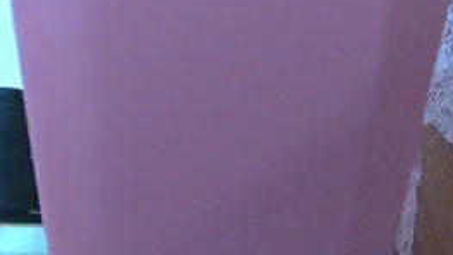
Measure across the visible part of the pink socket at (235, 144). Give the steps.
Real size ≈ 2.9 cm
Edge pixels: (33, 144), (415, 144)
Apparent size = 415 − 33 = 382 px
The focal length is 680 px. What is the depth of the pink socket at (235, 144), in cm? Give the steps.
Depth = focal length × real size / apparent size = 680 × 2.9 / 382 = 5.2 cm
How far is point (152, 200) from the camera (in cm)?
5.2
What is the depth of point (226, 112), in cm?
4.9
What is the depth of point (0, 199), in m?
0.43
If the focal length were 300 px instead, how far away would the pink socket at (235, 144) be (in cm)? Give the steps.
Depth = focal length × real size / apparent size = 300 × 2.9 / 382 = 2.3 cm
